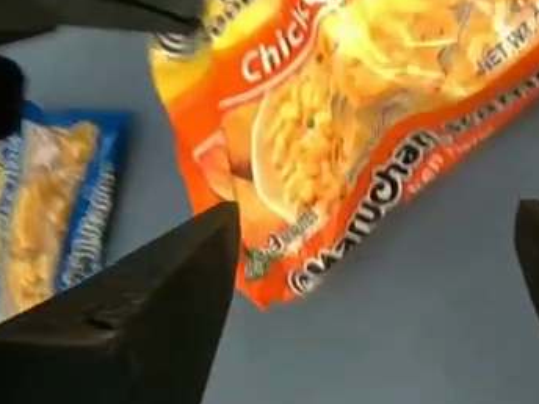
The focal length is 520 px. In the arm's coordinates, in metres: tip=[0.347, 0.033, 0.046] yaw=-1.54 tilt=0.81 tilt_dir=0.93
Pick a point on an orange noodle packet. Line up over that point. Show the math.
Orange noodle packet: at (412, 0)
Spot straight below the gripper: (495, 221)
Gap right in the image: about -0.001 m
Gap up in the image: about 0.055 m
Image right, in the arm's axes = (cos(yaw), sin(yaw)) = (cos(-1.54), sin(-1.54)) = (0.031, -1.000)
Image up, in the arm's axes = (-sin(yaw), cos(yaw)) = (1.000, 0.031)
Move = gap right * image right + gap up * image up = -0.001 * (0.031, -1.000) + 0.055 * (1.000, 0.031) = (0.055, 0.003) m
Target = tip + move = (0.347, 0.033) + (0.055, 0.003) = (0.402, 0.036) m
Length of the move = sqrt(0.055^2 + 0.003^2) = 0.055 m
Already lined up (within 0.02 m)? 0.055 >= 0.02, so no
